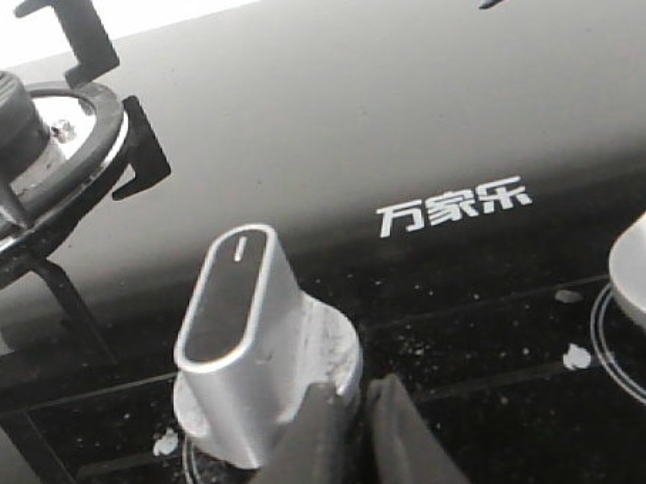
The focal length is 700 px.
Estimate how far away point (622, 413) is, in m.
0.146
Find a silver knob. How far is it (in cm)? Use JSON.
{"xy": [256, 340], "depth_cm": 13.2}
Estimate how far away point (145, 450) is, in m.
0.173
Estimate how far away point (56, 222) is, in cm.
27.8
